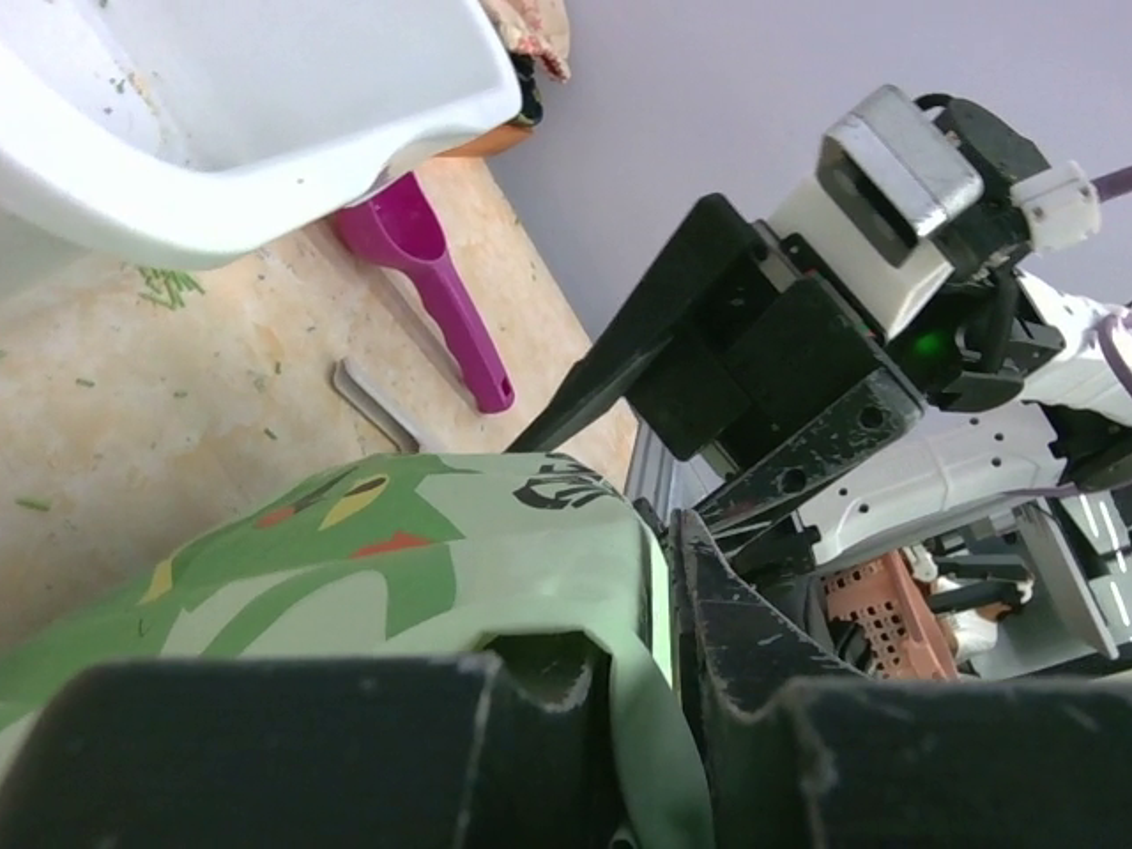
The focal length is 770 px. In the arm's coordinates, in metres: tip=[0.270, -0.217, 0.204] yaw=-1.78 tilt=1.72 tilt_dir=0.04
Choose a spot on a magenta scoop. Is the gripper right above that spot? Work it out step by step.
Magenta scoop: at (390, 229)
Going straight down, the gripper lands at: (49, 814)
Error right in the picture ≈ -0.038 m, after correcting for the viewing angle (in raw pixels, the point is right of the landing spot)
Error up in the picture ≈ 0.341 m
Picture right, in the arm's axes = (cos(yaw), sin(yaw)) = (cos(-1.78), sin(-1.78)) = (-0.208, -0.978)
Picture up, in the arm's axes = (-sin(yaw), cos(yaw)) = (0.978, -0.208)
Move = error right × picture right + error up × picture up = -0.038 × (-0.208, -0.978) + 0.341 × (0.978, -0.208) = (0.341, -0.034) m
Target = tip + move = (0.270, -0.217) + (0.341, -0.034) = (0.611, -0.251) m
Length of the move = √(0.341² + (-0.034)²) = 0.343 m
Lined up (within 0.02 m)? 0.343 ≥ 0.02, so no
